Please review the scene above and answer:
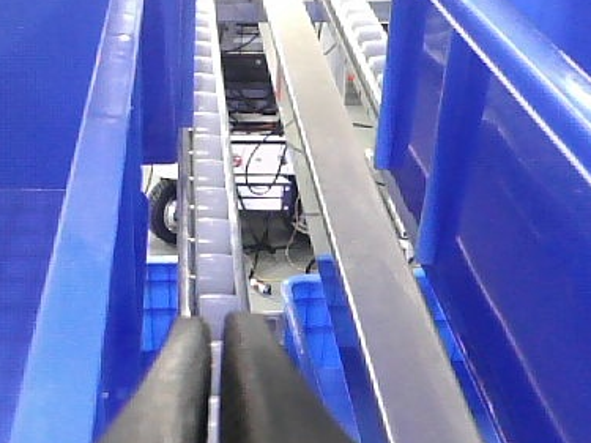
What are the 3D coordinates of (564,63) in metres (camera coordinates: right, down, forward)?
(0.091, -0.054, 0.274)

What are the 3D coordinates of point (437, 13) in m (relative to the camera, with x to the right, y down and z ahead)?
(0.072, -0.106, 0.400)

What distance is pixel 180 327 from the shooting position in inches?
4.25

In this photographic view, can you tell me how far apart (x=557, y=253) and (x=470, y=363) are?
4.07 inches

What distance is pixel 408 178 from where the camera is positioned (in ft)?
1.574

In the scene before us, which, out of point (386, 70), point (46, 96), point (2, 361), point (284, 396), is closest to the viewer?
point (284, 396)

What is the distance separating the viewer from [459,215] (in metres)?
0.397

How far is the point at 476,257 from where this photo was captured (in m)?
0.378

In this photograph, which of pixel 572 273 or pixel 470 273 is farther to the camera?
pixel 470 273

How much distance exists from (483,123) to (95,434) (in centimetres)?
25.8

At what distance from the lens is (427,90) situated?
433 mm

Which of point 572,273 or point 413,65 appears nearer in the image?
point 572,273

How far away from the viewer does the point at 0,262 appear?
0.414 m

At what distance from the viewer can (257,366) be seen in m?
0.099

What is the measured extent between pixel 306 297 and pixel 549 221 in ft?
2.201

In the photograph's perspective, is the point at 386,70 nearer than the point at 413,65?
No

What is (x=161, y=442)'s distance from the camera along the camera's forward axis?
8.1 cm

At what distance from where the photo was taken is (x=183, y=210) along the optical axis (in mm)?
503

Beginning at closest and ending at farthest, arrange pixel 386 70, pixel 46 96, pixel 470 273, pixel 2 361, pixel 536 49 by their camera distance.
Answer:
pixel 536 49 → pixel 2 361 → pixel 470 273 → pixel 46 96 → pixel 386 70

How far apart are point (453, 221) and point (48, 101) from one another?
0.772 feet

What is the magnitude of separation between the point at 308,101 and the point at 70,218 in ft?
1.311

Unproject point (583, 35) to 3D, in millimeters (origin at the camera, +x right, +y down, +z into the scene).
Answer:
(180, -117, 505)

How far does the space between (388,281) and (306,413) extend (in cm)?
30.7
